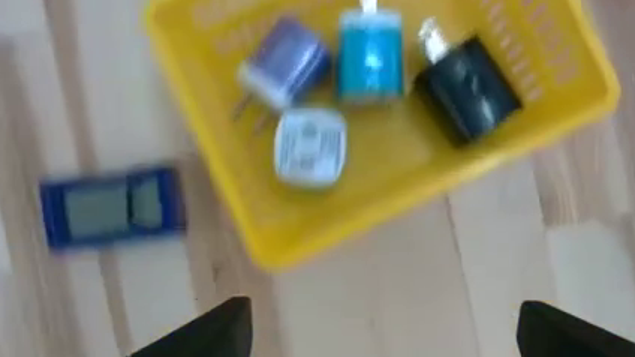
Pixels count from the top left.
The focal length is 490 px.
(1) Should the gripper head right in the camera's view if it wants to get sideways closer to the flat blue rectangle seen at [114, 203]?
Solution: no
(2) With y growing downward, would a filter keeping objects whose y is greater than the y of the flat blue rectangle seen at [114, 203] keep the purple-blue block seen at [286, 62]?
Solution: no
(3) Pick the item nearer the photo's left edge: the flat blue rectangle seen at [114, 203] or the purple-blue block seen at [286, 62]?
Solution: the flat blue rectangle
